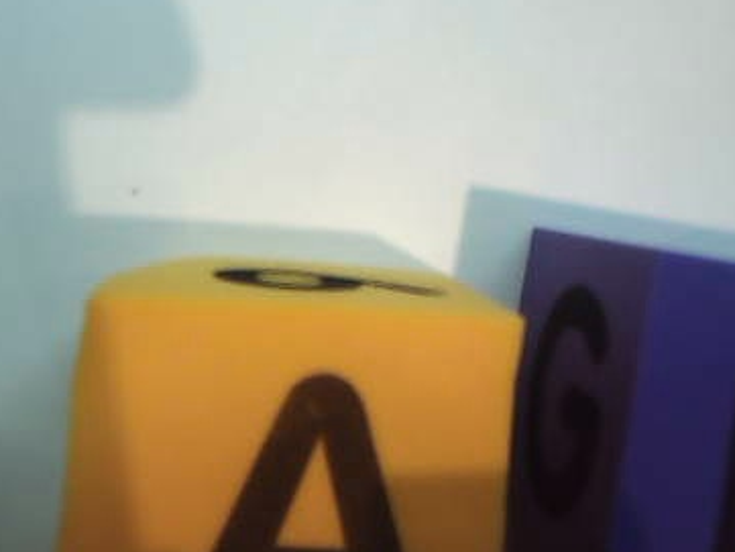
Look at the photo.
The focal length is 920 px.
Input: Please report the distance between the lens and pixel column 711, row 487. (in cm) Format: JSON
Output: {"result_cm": 10.9}
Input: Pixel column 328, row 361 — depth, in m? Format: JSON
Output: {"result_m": 0.106}
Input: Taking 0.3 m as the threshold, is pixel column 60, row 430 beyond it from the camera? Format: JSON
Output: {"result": false}
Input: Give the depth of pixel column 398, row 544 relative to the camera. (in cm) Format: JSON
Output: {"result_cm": 10.5}
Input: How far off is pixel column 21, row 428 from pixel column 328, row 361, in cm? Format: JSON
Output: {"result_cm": 6.9}
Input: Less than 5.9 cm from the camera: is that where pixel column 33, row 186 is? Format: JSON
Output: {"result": false}
